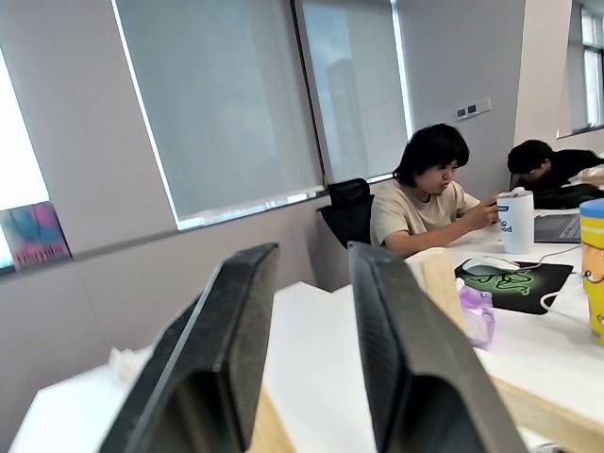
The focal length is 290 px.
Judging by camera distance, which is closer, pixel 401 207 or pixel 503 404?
pixel 503 404

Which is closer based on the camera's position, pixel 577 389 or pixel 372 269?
pixel 372 269

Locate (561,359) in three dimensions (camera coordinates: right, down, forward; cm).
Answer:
(30.7, 14.1, 34.0)

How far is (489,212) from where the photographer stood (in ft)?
2.654

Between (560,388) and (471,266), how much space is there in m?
0.374

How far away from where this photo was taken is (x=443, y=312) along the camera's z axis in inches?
2.51

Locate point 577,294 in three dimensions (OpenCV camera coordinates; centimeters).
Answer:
(42.7, 8.4, 44.7)

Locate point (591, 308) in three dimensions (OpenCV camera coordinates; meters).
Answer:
(0.361, 0.085, 0.357)

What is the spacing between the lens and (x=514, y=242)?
66.8 centimetres

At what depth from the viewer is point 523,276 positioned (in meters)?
0.552

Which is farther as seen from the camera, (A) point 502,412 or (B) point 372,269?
(B) point 372,269

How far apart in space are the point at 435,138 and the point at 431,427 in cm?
101.9

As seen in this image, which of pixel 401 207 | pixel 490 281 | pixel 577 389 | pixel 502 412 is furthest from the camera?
pixel 401 207

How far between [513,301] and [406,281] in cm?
53.0

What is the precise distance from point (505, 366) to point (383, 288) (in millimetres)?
394

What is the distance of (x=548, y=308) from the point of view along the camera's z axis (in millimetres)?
434

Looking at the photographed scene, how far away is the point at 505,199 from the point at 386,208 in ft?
1.193

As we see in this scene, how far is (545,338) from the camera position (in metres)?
0.379

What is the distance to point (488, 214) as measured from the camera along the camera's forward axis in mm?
810

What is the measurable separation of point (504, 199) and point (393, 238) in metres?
0.336

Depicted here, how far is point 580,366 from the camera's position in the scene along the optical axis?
32.1 cm

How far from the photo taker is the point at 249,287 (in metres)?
0.065

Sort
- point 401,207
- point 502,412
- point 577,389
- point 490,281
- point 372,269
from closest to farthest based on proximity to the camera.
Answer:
1. point 502,412
2. point 372,269
3. point 577,389
4. point 490,281
5. point 401,207
